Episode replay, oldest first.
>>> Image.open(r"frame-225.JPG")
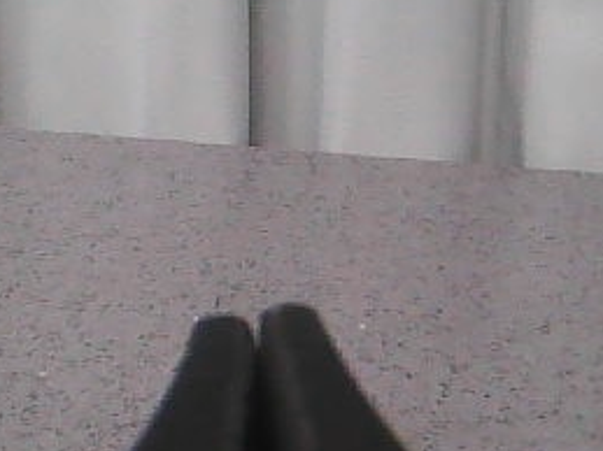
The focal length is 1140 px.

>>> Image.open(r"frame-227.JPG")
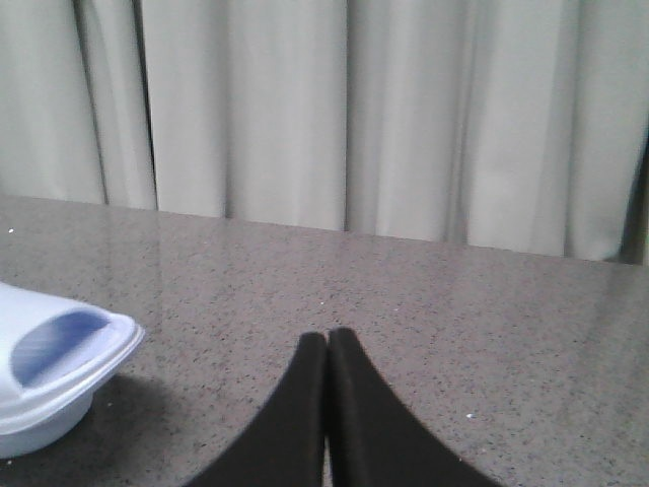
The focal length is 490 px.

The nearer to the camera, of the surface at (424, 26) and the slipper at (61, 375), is the slipper at (61, 375).
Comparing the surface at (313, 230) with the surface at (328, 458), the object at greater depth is the surface at (313, 230).
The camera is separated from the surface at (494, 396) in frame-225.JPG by 19 inches.
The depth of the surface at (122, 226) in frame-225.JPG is 23 inches.
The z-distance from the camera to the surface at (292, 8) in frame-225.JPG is 27 inches.
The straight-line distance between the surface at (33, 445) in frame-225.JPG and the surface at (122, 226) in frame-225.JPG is 7 inches.
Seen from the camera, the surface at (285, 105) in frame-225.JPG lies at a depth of 28 inches.
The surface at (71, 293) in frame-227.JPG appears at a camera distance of 19 inches.
